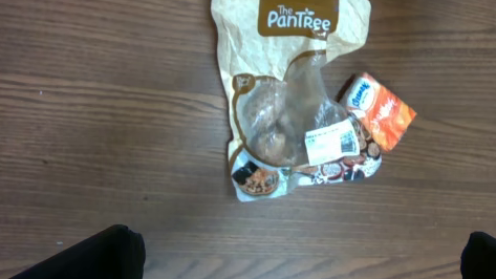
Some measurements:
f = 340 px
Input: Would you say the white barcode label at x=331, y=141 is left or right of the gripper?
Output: right
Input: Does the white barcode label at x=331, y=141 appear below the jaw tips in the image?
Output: no
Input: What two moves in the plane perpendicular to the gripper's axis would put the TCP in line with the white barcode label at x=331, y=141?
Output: right 30 mm, down 76 mm
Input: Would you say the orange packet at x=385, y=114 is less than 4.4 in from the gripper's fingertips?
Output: no
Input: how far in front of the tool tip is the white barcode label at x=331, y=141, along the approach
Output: about 200 mm
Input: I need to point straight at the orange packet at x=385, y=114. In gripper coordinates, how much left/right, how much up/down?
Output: right 89 mm, down 72 mm
